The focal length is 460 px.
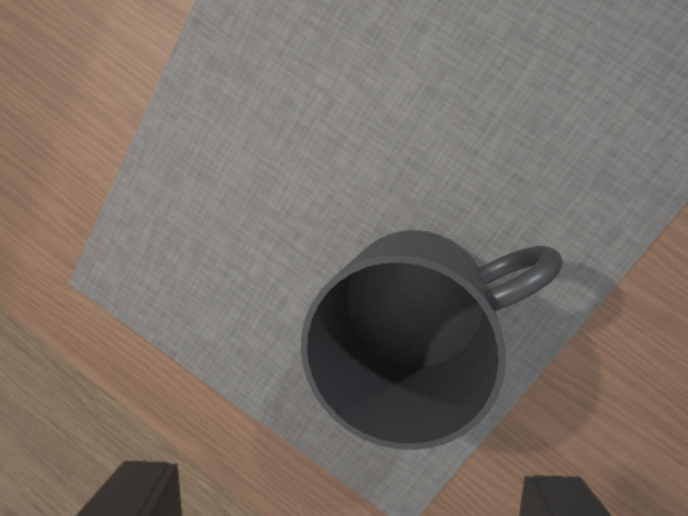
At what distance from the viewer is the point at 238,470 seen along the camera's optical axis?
13.17 inches

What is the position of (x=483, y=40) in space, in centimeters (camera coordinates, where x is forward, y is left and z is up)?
(24.7, -7.5, 11.8)

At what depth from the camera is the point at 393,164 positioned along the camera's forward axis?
0.27m

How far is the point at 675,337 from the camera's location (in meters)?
0.25

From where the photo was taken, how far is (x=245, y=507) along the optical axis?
120.4cm

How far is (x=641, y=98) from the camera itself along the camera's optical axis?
0.24 m

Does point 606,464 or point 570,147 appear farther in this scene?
point 606,464

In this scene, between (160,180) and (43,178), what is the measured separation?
0.10 meters

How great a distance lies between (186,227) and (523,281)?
21.7cm

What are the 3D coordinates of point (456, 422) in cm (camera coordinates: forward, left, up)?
(20.3, -5.0, -7.3)

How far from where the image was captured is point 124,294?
1.073 ft

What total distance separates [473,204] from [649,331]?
0.396 feet

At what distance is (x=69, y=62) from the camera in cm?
30.6

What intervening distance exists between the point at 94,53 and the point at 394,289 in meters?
0.25

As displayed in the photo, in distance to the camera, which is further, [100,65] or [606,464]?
[100,65]

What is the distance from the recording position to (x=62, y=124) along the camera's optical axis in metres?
0.32

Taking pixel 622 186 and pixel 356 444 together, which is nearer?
pixel 622 186
